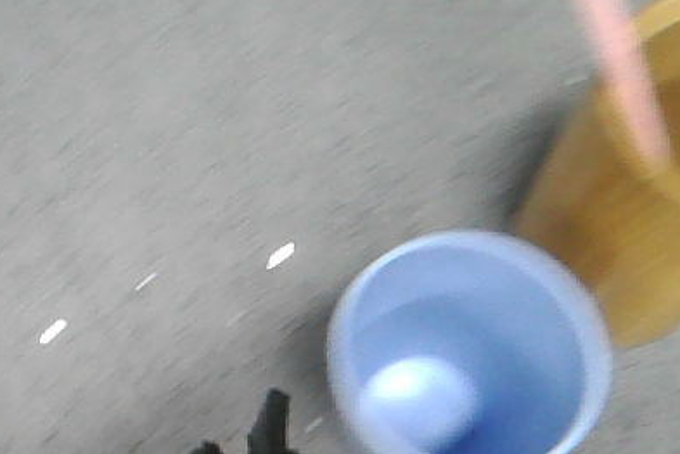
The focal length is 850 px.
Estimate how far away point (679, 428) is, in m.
0.350
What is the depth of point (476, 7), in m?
0.418
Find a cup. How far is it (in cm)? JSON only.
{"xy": [469, 347], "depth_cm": 33.1}
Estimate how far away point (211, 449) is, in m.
0.120
